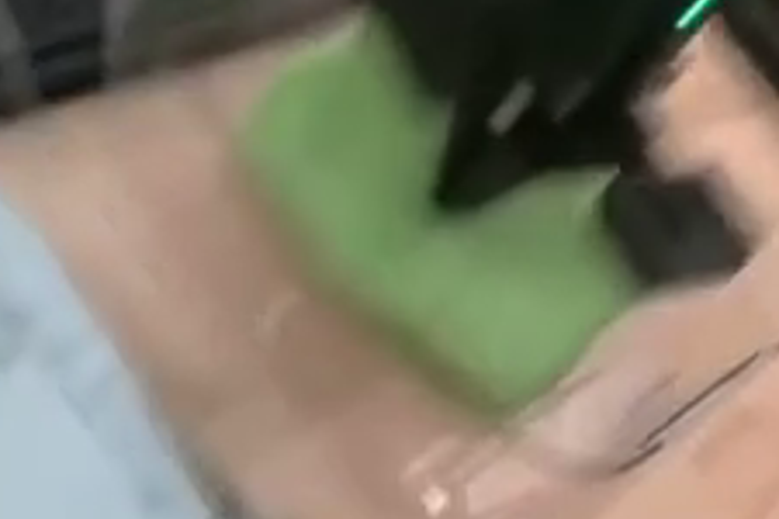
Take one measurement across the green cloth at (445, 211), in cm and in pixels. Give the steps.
Physical span ≈ 16.0 cm
Opposite edges: (275, 77), (598, 333)
Apparent span = √((598 − 275)² + (333 − 77)²) = 412 px
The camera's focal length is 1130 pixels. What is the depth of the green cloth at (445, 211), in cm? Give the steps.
Distance from the camera = focal length × physical span / apparent span = 1130 × 16.0 / 412 = 43.9 cm
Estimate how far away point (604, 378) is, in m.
0.492
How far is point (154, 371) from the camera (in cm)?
39.9
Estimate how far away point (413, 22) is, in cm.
32.0
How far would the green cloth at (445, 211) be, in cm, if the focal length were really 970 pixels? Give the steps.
Distance from the camera = focal length × physical span / apparent span = 970 × 16.0 / 412 = 37.7 cm
